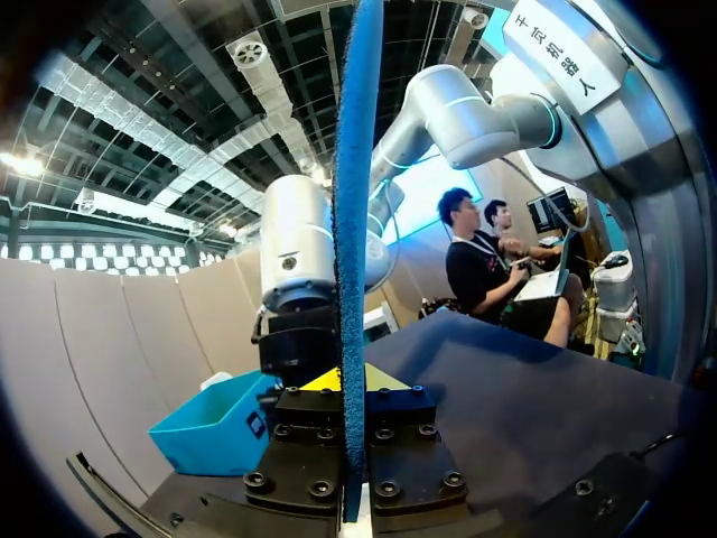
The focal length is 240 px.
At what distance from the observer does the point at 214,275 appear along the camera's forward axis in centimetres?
232.9

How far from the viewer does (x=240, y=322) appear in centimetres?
239.4

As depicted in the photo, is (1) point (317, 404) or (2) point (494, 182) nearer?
(1) point (317, 404)

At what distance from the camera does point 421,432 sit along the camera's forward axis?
62 millimetres

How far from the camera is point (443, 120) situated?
288 millimetres

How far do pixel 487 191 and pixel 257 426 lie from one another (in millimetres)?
2568

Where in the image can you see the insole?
(359, 202)

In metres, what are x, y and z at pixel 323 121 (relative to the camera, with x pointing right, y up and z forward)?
(-0.950, 4.388, 5.744)

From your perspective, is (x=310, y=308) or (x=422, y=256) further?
(x=422, y=256)

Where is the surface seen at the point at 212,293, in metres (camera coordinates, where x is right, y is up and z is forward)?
(-1.580, -0.203, 2.256)

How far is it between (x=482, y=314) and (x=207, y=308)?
8.209 ft

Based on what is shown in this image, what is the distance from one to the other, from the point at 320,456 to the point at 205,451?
1.663 feet

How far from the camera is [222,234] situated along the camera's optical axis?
304.76 inches

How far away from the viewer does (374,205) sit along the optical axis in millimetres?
618

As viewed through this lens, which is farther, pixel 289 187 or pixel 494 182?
pixel 494 182

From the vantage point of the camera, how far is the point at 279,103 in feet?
13.51

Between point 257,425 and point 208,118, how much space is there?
5.90 metres

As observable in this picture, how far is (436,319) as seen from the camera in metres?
0.89
